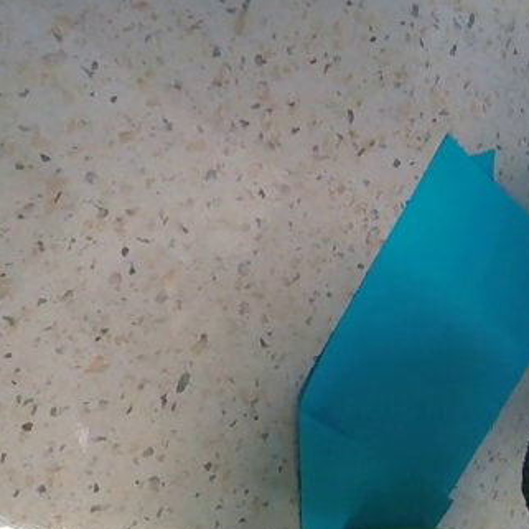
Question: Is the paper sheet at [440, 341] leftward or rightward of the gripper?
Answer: Going by the photo, right.

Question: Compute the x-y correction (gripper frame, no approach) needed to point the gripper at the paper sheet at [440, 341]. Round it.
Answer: It's 3 inches to the right and 3 inches down.

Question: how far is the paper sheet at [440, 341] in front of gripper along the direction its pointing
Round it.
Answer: 5 inches more.

